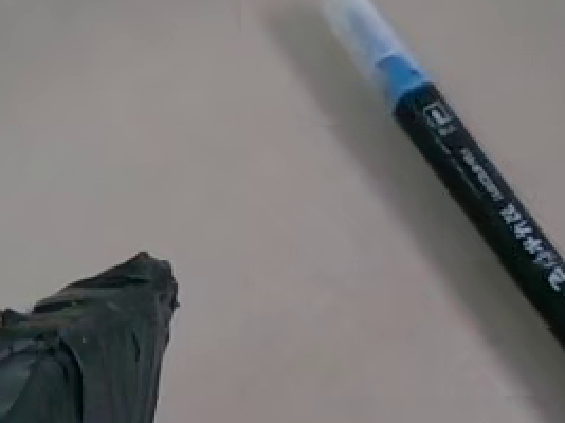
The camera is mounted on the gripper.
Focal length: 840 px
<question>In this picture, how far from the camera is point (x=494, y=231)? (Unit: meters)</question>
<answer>That's 0.167 m.</answer>
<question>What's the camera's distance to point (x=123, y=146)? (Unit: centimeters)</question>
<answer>Its depth is about 17.4 cm.</answer>
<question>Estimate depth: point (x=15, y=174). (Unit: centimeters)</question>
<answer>The depth is 16.9 cm.</answer>
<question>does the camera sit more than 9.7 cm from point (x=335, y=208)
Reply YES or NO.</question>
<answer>YES</answer>
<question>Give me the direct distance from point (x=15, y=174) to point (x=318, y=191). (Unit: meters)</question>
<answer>About 0.059 m, straight-line.</answer>
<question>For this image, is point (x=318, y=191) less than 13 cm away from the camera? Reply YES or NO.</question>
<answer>NO</answer>
